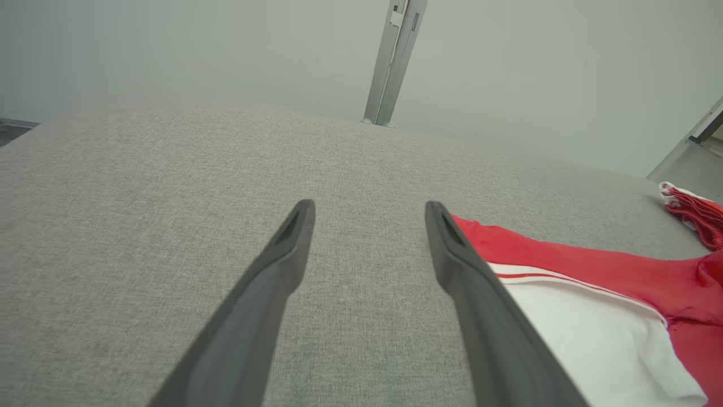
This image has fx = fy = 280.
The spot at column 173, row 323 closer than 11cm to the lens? nope
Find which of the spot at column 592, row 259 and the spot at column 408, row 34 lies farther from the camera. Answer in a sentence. Seen from the camera, of the spot at column 592, row 259 and the spot at column 408, row 34 the further one is the spot at column 408, row 34.
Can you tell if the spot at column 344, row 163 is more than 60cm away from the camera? nope
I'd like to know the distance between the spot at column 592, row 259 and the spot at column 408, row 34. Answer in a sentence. Measured in 3D, the distance from the spot at column 592, row 259 to the spot at column 408, row 34 is 56.5cm.
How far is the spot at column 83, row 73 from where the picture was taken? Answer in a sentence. In camera coordinates, the spot at column 83, row 73 has a depth of 62.5cm.
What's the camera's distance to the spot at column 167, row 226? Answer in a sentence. Measured from the camera, the spot at column 167, row 226 is 20.1cm away.
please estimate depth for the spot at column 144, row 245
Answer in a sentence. The spot at column 144, row 245 lies at roughly 18.7cm from the camera.
